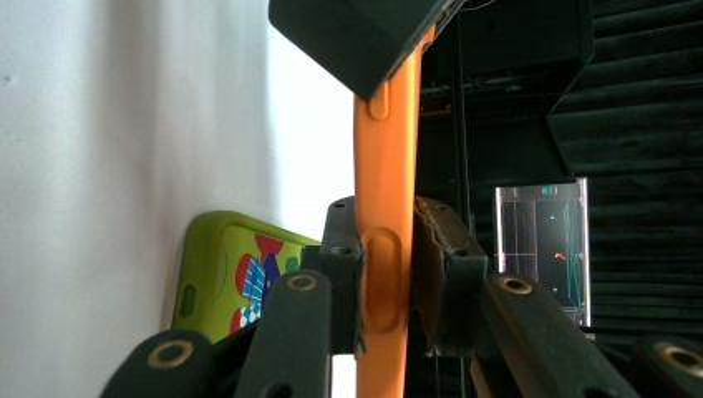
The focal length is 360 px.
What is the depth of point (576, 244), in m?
1.248
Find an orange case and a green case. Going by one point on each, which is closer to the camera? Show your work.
Orange case: at (383, 115), depth ≈ 8.8 cm
Green case: at (241, 252), depth ≈ 15.6 cm
Depths: 8.8 < 15.6
Answer: orange case
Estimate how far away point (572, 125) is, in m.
1.584
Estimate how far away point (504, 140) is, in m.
1.466
